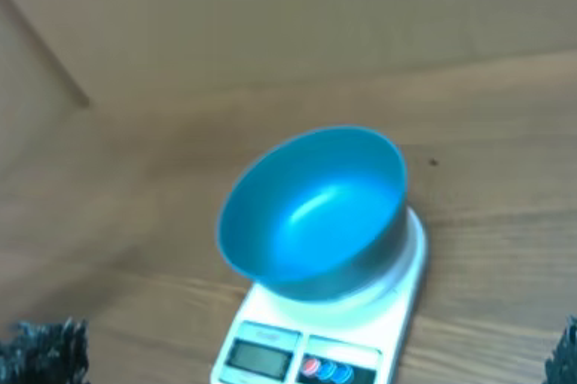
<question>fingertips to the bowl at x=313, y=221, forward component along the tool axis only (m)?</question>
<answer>0.33</answer>
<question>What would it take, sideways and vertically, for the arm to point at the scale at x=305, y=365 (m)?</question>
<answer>0.02 to the left, then 0.23 down</answer>
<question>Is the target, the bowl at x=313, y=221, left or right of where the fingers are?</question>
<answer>left</answer>
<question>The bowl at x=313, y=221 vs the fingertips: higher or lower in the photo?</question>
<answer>higher</answer>
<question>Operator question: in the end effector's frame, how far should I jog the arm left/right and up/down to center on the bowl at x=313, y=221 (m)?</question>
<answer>0.01 to the left, then 0.17 down</answer>
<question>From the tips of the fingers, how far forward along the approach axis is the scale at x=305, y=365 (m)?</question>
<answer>0.21</answer>
